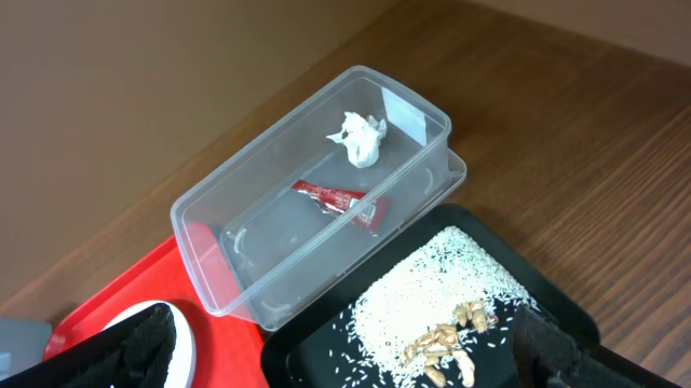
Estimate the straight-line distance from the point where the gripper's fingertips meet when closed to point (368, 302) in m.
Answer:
0.308

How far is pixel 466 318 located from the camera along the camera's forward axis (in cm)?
34.6

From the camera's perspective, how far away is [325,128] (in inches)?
19.59

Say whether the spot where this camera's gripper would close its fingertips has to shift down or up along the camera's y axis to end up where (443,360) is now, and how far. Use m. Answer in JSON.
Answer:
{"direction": "down", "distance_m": 0.125}

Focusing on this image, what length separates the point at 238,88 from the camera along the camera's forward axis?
0.626 meters

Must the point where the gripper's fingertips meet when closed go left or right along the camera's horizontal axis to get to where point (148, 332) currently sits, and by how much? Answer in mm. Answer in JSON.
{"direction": "left", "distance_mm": 46}

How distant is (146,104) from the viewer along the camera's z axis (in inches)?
21.96

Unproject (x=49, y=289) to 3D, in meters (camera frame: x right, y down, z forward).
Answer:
(-0.504, 0.166, 0.597)

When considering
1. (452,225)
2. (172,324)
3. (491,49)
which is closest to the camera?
(172,324)

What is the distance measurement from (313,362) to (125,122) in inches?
18.54

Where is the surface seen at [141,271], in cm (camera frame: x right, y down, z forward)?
(-30.5, 11.9, 53.1)

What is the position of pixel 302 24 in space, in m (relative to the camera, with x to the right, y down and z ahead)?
(-0.070, -0.300, 0.619)

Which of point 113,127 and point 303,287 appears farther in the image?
point 113,127

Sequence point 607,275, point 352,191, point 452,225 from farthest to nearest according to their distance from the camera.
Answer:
point 352,191
point 452,225
point 607,275

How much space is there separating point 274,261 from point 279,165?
0.133 m

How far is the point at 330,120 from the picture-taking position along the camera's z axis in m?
0.494

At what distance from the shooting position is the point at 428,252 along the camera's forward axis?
39.8cm

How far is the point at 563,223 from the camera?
0.368 m

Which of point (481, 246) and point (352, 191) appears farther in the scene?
point (352, 191)

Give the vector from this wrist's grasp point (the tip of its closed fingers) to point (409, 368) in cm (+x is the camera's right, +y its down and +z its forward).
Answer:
(6.6, 13.6, 24.4)

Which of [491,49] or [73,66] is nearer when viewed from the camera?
[73,66]

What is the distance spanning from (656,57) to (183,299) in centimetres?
69.4

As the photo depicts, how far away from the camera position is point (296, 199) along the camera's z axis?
50.4 centimetres

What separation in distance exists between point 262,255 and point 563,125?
0.418 metres

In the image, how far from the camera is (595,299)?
12.68 inches

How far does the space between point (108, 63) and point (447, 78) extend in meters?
0.501

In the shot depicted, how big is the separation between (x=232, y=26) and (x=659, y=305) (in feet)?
2.088
